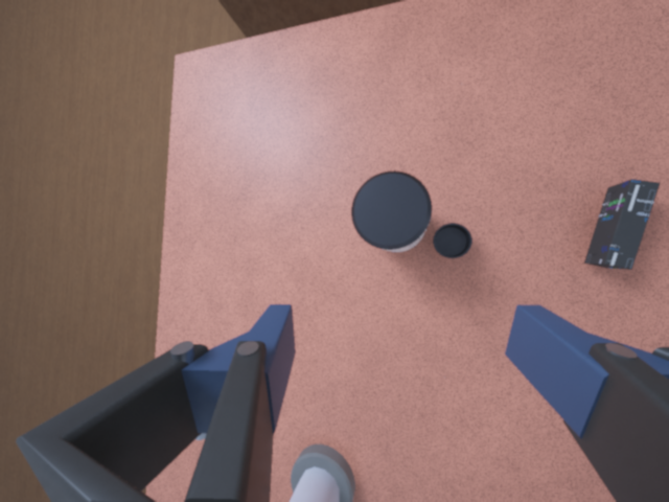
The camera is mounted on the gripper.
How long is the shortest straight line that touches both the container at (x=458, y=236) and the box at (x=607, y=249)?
5 inches

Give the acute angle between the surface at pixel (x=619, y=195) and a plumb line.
0°

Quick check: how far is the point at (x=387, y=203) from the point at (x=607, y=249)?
9 inches

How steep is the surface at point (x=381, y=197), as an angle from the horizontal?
0°

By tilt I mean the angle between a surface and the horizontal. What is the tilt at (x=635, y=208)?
0°

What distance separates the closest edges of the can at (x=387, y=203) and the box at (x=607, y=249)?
7 inches

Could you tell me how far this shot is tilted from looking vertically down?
18°

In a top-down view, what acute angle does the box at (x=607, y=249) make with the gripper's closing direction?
74°

